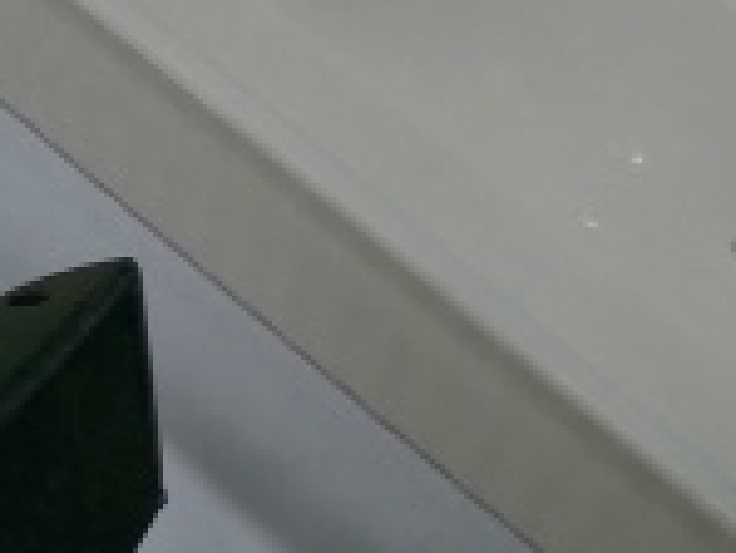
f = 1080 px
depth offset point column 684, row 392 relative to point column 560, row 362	4.5 cm
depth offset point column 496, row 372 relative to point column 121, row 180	-3.8 cm
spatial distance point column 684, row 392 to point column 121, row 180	9.0 cm
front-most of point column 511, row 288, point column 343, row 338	Point column 343, row 338
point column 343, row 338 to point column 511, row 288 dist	3.5 cm
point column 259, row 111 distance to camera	13.1 cm
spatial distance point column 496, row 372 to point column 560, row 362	1.0 cm
